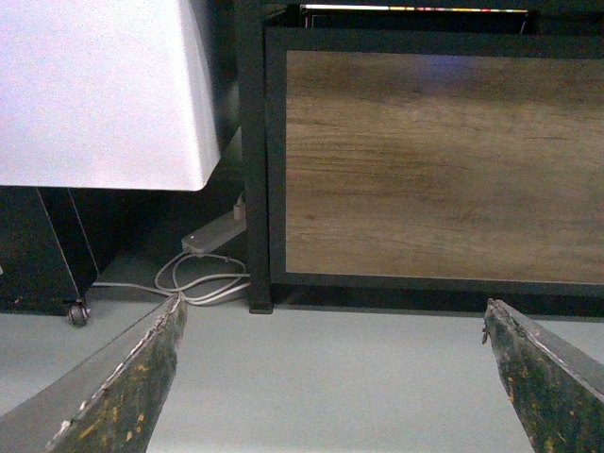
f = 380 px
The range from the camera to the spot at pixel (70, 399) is 63 mm.
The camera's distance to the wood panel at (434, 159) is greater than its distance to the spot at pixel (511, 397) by 513 mm.
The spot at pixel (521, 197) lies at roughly 631 mm from the camera.
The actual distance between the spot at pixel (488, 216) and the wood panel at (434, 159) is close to 153 mm.
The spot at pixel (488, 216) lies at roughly 654 mm from the camera.
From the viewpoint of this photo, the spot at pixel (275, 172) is 628 mm away.
